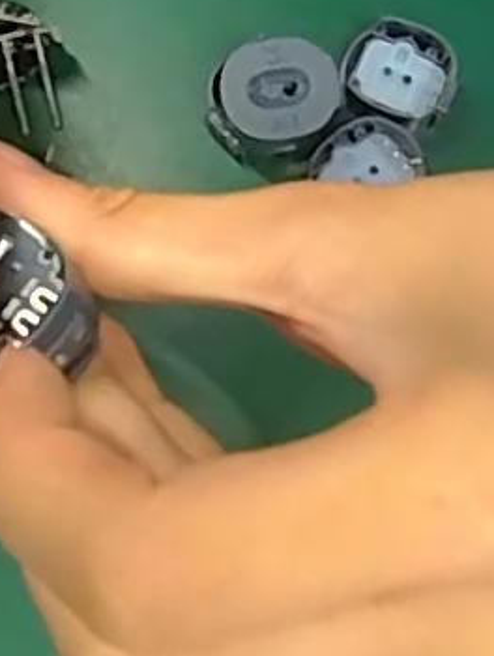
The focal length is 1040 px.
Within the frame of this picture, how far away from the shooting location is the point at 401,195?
155 mm

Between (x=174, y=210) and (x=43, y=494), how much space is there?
2.33 inches

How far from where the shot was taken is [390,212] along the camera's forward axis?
0.500ft

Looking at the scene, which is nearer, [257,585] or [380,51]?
[257,585]

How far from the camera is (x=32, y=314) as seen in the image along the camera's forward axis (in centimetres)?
14.6

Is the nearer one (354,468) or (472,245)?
(354,468)

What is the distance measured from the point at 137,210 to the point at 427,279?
0.150 ft

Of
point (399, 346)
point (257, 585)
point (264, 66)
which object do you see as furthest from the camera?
point (264, 66)

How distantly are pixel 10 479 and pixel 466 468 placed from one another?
4.9 cm

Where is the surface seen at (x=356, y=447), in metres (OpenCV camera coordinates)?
(0.012, 0.012, 0.111)

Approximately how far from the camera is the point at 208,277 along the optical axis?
152mm

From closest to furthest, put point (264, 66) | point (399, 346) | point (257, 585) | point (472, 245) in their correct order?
point (257, 585) → point (399, 346) → point (472, 245) → point (264, 66)

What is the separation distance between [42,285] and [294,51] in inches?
4.74

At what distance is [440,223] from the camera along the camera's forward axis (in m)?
0.151

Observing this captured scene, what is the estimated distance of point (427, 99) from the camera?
25.7 centimetres

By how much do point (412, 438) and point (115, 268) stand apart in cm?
6.1

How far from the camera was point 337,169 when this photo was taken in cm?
25.6

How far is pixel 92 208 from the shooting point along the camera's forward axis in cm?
15.8

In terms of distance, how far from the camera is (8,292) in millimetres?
147

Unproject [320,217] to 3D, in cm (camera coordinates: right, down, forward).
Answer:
(1.1, -1.6, 15.1)

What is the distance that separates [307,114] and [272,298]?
0.107 m

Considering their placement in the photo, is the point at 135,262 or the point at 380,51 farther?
the point at 380,51

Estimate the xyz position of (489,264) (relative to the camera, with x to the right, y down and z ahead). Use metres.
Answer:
(0.034, -0.009, 0.146)
